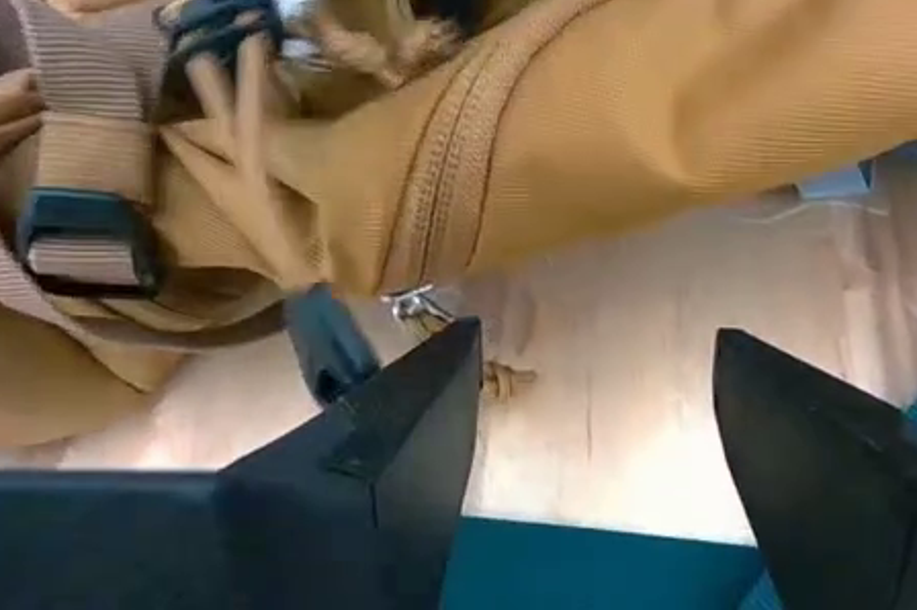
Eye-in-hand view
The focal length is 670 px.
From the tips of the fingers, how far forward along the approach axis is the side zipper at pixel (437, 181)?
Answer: About 1.3 cm, forward only.
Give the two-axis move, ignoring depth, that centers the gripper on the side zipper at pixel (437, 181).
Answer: 2.7 cm to the left and 2.8 cm up, then it's aligned.
